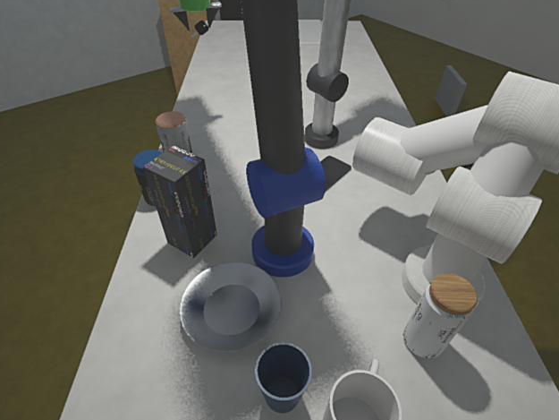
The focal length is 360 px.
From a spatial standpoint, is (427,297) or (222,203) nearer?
(427,297)

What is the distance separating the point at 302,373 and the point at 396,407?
5.14 inches

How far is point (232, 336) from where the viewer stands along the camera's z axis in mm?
602

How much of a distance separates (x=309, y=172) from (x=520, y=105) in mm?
295

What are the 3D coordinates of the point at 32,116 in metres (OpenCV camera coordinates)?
(-1.631, -0.615, 2.374)

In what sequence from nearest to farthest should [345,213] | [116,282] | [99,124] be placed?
[116,282] → [345,213] → [99,124]

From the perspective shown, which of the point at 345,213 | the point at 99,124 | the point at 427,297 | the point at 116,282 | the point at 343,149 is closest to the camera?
the point at 427,297

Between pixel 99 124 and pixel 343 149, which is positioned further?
pixel 99 124

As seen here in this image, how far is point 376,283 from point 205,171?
1.258 ft

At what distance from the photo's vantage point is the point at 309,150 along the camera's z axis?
586 millimetres

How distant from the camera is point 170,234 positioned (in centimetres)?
71.3

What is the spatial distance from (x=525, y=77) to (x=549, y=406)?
48.1 centimetres

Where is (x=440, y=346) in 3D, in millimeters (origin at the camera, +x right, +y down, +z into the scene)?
(246, 207, 547)

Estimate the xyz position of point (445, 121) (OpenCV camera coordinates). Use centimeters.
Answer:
(26.4, -14.0, 57.1)

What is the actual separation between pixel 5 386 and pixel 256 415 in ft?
3.716

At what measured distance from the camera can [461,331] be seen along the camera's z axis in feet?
2.029

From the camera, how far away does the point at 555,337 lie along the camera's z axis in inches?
52.47

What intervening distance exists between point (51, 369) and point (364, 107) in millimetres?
1371

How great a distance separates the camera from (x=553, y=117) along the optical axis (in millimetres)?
456

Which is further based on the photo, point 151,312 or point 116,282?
point 116,282

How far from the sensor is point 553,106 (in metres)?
0.457

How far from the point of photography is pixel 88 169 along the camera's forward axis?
6.535ft

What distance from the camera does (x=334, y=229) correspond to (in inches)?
30.79
